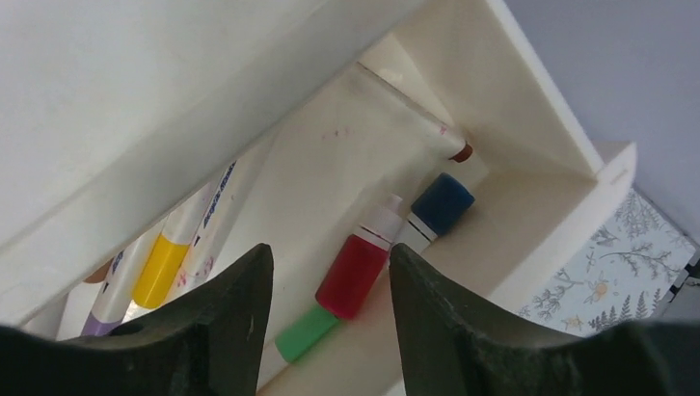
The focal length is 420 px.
Does pixel (341, 386) appear deeper in the image than pixel (123, 358)? Yes or no? Answer: Yes
Quick one: pixel (162, 279) nearer the lens than pixel (152, 199)? Yes or no? Answer: No
I need to know: is pixel (37, 208) over 20 cm from the camera? Yes or no? Answer: No
Now find how far pixel (152, 199) is from pixel (37, 208). Report lengths in cm. Answer: 2.9
At what distance from the camera does pixel (14, 221) appear (cm)? Answer: 9.4
How far away from the viewer does pixel (219, 64) sit (cm)? Answer: 10.3
How far apart are pixel (219, 64) and pixel (14, 221) in real space, point to point (cm)? Answer: 6.1
Measure the straight-line distance from pixel (123, 358) to pixel (341, 386). Report lengths in cm. Answer: 12.7
